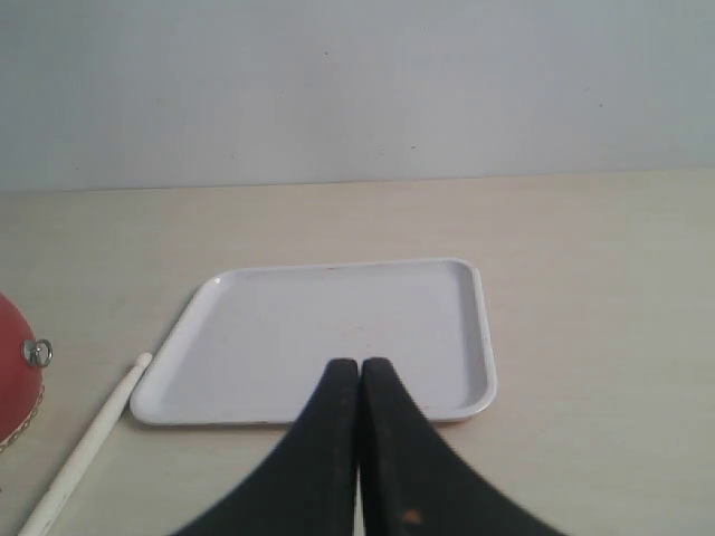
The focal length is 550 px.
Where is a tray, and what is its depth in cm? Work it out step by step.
Location: (241, 360)
Endpoints: (163, 345), (488, 339)
Apparent size = √((488 − 163)² + (345 − 339)²) = 325 px
Physical size ≈ 26.1 cm
Depth = focal length × physical size / apparent size = 550 × 26.1 / 325 = 44.2 cm
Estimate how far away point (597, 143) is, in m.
0.636
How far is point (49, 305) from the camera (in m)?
0.555
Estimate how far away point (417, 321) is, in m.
0.448
